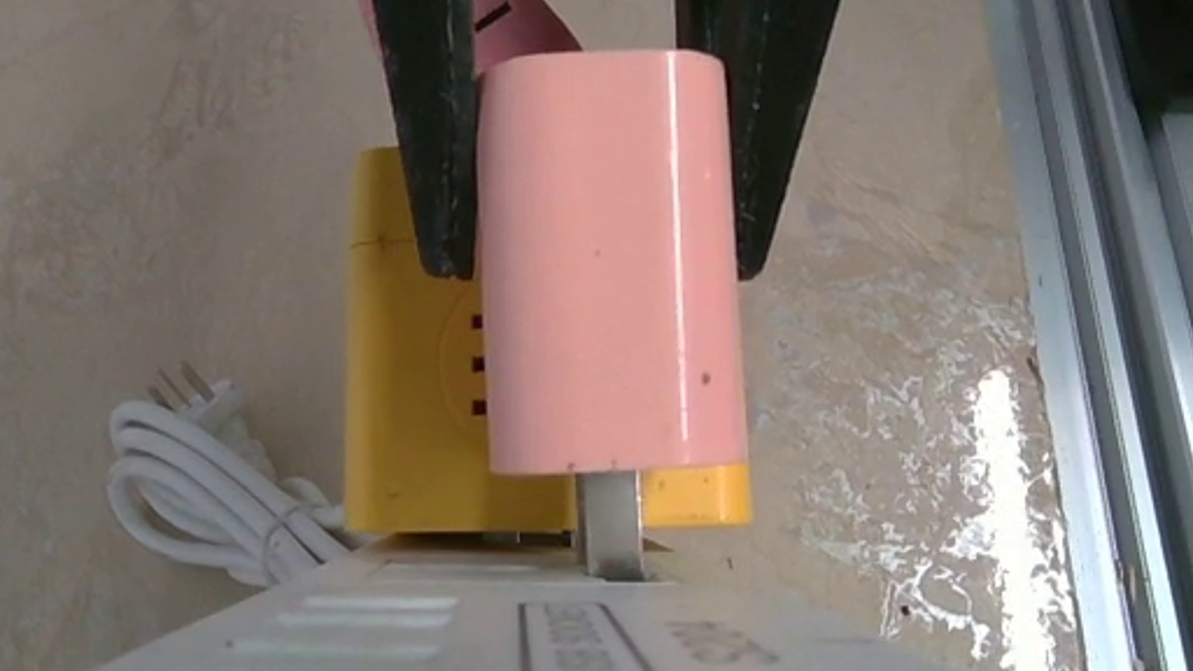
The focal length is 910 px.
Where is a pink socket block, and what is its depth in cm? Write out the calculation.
Position in the image: (604, 145)
Edge pixels: (599, 54), (619, 468)
Span in the image = sqrt((619 - 599)**2 + (468 - 54)**2) = 414 px
True span ~ 4.1 cm
Distance from the camera = focal length * true span / span in the image = 910 * 4.1 / 414 = 9.0 cm
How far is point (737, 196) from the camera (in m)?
0.101
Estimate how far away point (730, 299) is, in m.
0.092
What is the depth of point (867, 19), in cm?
38.9
